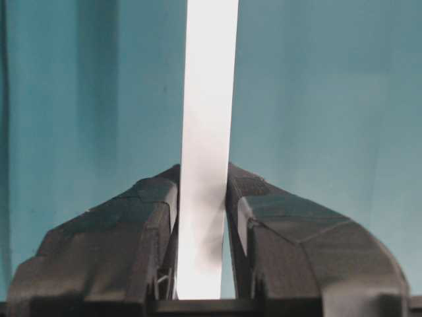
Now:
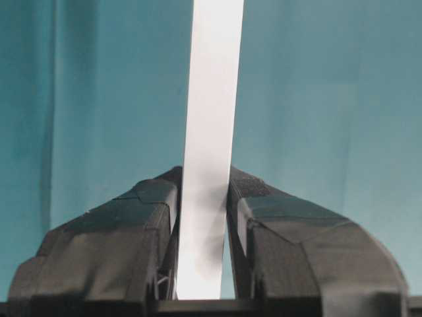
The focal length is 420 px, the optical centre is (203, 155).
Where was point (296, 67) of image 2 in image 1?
[315, 37]
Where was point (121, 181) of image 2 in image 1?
[96, 186]
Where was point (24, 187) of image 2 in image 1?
out of view
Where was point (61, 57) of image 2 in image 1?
[12, 29]
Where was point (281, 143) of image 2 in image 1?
[296, 135]
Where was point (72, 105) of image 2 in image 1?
[29, 91]
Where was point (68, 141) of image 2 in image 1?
[26, 137]
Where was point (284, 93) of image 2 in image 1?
[300, 71]
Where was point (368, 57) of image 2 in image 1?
[409, 22]
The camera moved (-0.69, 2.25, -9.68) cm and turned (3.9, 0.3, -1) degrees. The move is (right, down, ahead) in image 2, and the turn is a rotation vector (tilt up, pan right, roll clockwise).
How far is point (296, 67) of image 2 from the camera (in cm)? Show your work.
Match in image 1: (315, 37)
Lens distortion: small
With the camera's turn undone = (315, 37) rotated by (-3.9, -0.3, 1) degrees = (313, 69)
Parallax in x = 313 - 296 = 17 px
Pixels from centre = 313 - 203 = 110 px
Depth = (focal length · move right - pixels from centre · move ahead) / parallax = (420 · (-0.69) - 110 · (-9.68)) / 17 = (-289.8 - (-1064.8)) / 17 = 775 / 17 = 45.6 cm
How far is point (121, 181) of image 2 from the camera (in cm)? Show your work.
Match in image 1: (96, 186)
Lens distortion: small
With the camera's turn undone = (96, 186) rotated by (-3.9, -0.3, 1) degrees = (92, 213)
Parallax in y = 213 - 181 = 32 px
Pixels from centre = 213 - 155 = 58 px
Depth = (focal length · move down - pixels from centre · move ahead) / parallax = (420 · 2.25 - 58 · (-9.68)) / 32 = (945 - (-561.44)) / 32 = 1506.44 / 32 = 47.1 cm
